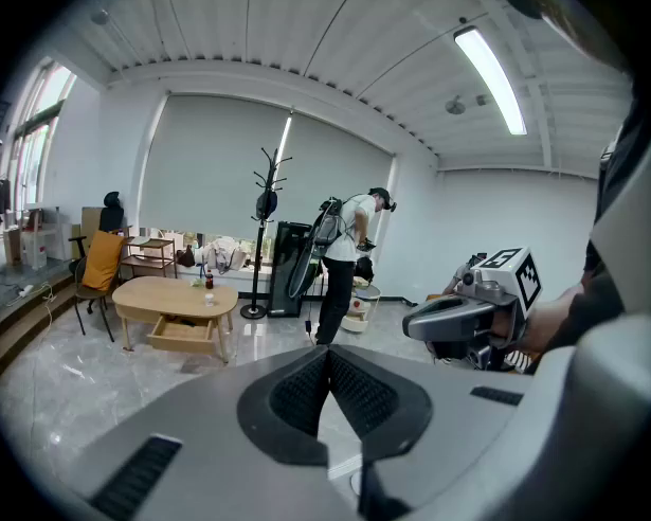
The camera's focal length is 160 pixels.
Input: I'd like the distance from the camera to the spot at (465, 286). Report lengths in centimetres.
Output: 19.2 centimetres.
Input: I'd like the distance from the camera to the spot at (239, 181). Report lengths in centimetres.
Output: 173.3 centimetres.
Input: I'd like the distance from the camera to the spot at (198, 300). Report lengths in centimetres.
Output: 94.8 centimetres.
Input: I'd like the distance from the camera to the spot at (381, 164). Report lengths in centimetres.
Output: 232.7 centimetres.
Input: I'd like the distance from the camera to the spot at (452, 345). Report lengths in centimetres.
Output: 16.1 centimetres.
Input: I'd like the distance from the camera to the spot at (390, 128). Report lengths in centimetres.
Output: 187.5 centimetres.
